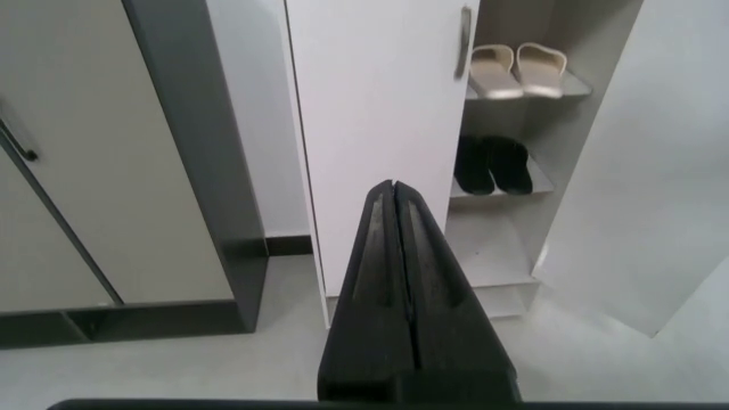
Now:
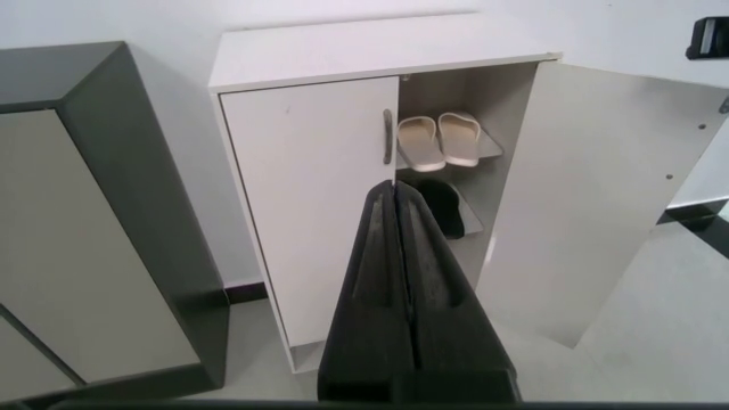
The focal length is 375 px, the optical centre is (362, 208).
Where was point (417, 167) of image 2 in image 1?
[490, 94]
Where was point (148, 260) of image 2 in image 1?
[192, 170]
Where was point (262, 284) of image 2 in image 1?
[306, 235]
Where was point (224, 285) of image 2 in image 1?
[266, 234]
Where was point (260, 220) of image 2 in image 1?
[310, 134]
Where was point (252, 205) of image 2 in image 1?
[303, 114]
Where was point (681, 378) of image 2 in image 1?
out of view
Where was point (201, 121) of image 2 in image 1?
[258, 44]
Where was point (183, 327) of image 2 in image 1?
[221, 256]
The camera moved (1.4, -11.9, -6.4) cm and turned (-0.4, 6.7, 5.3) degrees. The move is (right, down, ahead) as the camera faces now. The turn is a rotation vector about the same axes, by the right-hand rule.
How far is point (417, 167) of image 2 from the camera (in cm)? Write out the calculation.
Match in image 1: (490, 94)
Lens distortion: small
Without the rotation = (490, 94) rotated by (0.4, -6.7, -5.3) degrees = (432, 86)
Parallax in y = 86 - 167 = -81 px
Pixels from centre = 86 - 208 = -122 px
Depth = (focal length * move down - pixels from centre * move ahead) / parallax = (375 * (-11.9) - (-122) * (-6.4)) / (-81) = (-4462.5 - 780.8) / (-81) = -5243.3 / (-81) = 64.7 cm
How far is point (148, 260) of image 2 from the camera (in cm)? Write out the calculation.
Match in image 1: (192, 170)
Lens distortion: small
Without the rotation = (192, 170) rotated by (0.4, -6.7, -5.3) degrees = (133, 184)
Parallax in y = 184 - 260 = -76 px
Pixels from centre = 184 - 208 = -24 px
Depth = (focal length * move down - pixels from centre * move ahead) / parallax = (375 * (-11.9) - (-24) * (-6.4)) / (-76) = (-4462.5 - 153.6) / (-76) = -4616.1 / (-76) = 60.7 cm
